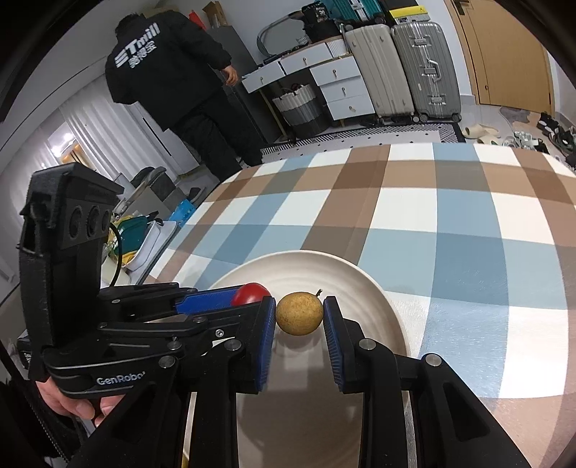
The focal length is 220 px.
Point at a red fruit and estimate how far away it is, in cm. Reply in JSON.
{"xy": [250, 292], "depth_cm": 14.8}
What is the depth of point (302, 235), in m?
0.241
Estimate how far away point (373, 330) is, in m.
0.134
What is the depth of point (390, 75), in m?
1.072
